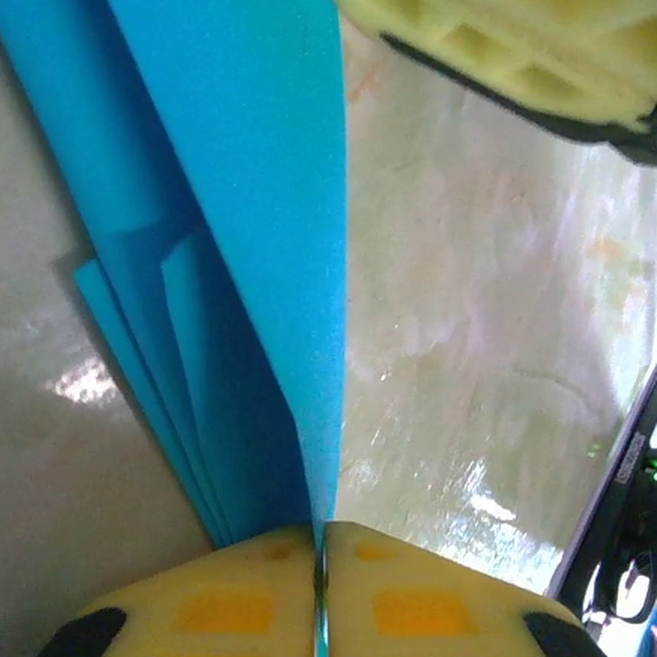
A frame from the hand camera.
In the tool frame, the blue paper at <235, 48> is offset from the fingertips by 1.0 cm left, 6.8 cm up and 0.5 cm forward.
